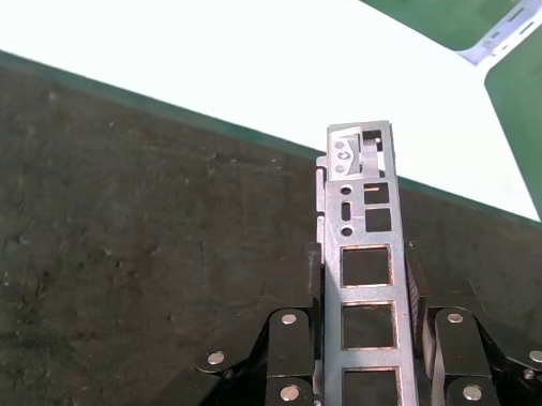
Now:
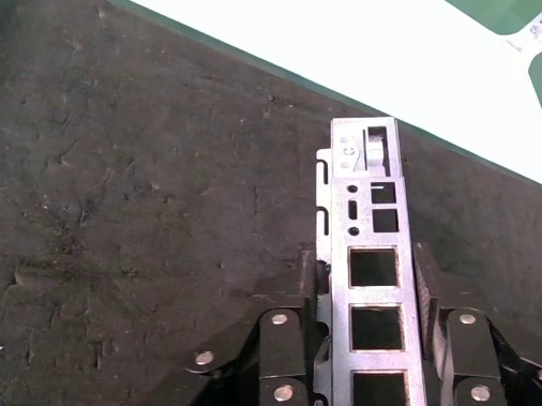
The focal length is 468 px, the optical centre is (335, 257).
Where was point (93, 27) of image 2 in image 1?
[45, 110]
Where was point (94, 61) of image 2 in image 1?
[47, 142]
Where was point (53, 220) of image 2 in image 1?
[13, 294]
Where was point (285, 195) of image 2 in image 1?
[230, 247]
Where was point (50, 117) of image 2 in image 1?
[8, 199]
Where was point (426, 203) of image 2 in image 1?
hidden
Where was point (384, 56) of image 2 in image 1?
[340, 82]
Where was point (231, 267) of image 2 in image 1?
[180, 319]
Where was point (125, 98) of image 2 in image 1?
[77, 173]
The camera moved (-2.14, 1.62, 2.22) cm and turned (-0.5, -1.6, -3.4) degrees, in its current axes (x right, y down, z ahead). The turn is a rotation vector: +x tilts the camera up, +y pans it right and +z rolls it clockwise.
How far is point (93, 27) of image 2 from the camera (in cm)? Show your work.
Same point in image 1: (45, 110)
Lens distortion: small
With the camera's turn undone = (45, 110) rotated by (0.5, 1.6, 3.4) degrees = (71, 92)
Disparity in y = 92 - 27 = 65 px
Pixels from centre = 92 - 257 = -165 px
Depth = (focal length × move down - pixels from centre × move ahead) / disparity = (468 × 1.62 - (-165) × 2.22) / 65 = (758.16 - (-366.3)) / 65 = 1124.46 / 65 = 17.3 cm
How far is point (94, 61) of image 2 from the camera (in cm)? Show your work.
Same point in image 1: (47, 142)
Lens distortion: small
With the camera's turn undone = (47, 142) rotated by (0.5, 1.6, 3.4) degrees = (71, 123)
Disparity in y = 123 - 61 = 62 px
Pixels from centre = 123 - 257 = -134 px
Depth = (focal length × move down - pixels from centre × move ahead) / disparity = (468 × 1.62 - (-134) × 2.22) / 62 = (758.16 - (-297.48)) / 62 = 1055.64 / 62 = 17.0 cm
